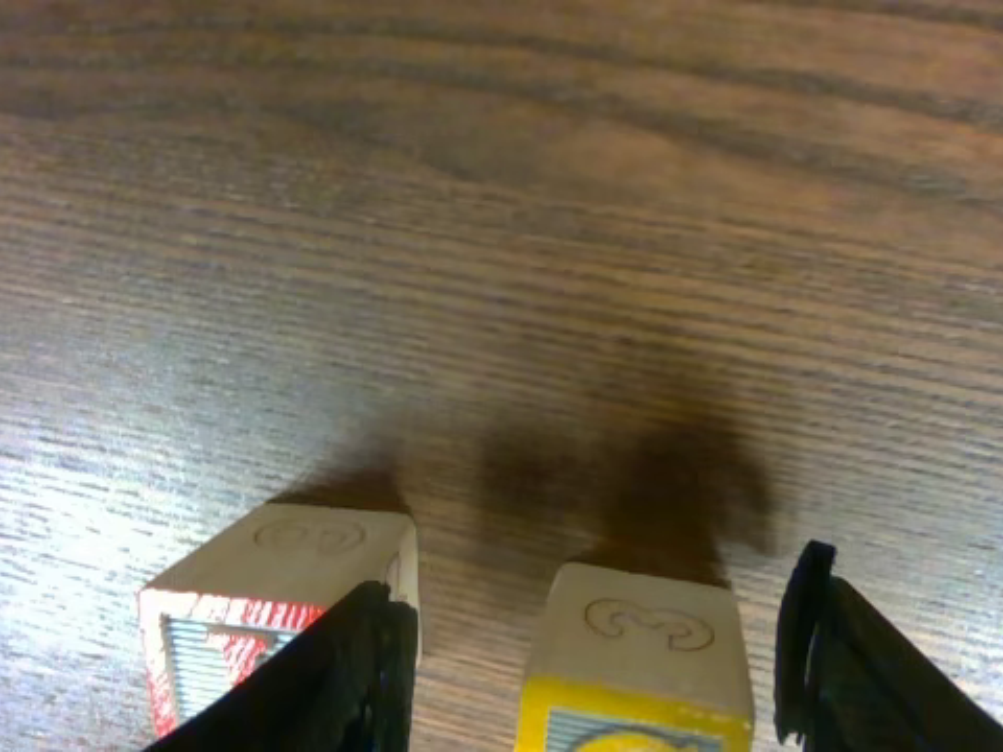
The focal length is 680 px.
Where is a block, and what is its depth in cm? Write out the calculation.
Position in the image: (636, 686)
Edges: (531, 658), (744, 658)
Size in pixels = 744 − 531 = 213 px
Actual size ≈ 2.8 cm
Depth = focal length × actual size / size in pixels = 680 × 2.8 / 213 = 8.9 cm
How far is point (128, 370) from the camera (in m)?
0.12
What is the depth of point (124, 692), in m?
0.14
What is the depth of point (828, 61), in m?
0.09
